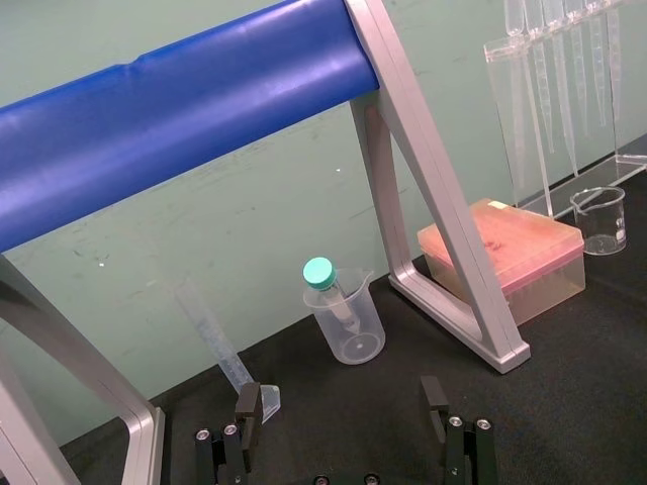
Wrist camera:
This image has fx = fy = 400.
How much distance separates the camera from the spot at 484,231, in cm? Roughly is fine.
That's 34 cm.

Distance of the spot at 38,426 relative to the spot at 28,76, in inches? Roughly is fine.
Approximately 19 in.

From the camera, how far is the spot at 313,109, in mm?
239 mm, roughly.

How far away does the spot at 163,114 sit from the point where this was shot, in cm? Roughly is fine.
Estimated at 22 cm.

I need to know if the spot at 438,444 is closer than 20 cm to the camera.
yes

